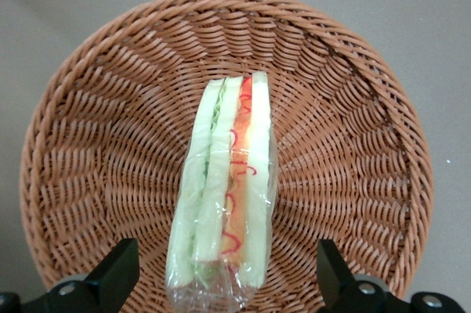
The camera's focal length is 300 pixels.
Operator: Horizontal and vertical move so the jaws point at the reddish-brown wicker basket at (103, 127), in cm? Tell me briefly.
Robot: Shift 11.0 centimeters to the left and 5.3 centimeters up.
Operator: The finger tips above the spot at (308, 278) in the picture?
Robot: Yes.
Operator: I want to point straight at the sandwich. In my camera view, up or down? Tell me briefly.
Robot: Move the hand up.
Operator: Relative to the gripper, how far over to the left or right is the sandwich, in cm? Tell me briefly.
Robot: 0.2 centimeters to the left.
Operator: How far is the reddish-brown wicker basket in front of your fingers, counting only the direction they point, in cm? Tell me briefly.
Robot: Around 9.4 centimeters forward.
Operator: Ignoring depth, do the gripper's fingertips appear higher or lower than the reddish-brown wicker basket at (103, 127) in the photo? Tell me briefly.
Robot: The gripper's fingertips are lower in the photo.
